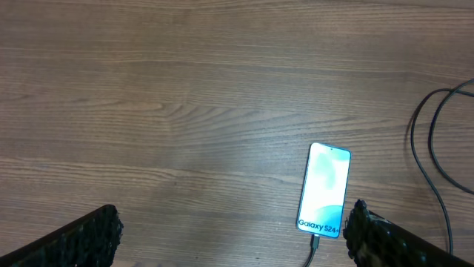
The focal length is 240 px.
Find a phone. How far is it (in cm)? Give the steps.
Position in the image: (323, 195)
Edges: (317, 233), (331, 146)
Size in the image = √((331 - 317)² + (233 - 146)²) = 88 px
Actual size ≈ 15.6 cm
Distance from the camera = focal length × actual size / size in the image = 240 × 15.6 / 88 = 42.5 cm
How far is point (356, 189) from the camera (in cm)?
44.0
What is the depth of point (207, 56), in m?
0.484
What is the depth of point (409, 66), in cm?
48.6
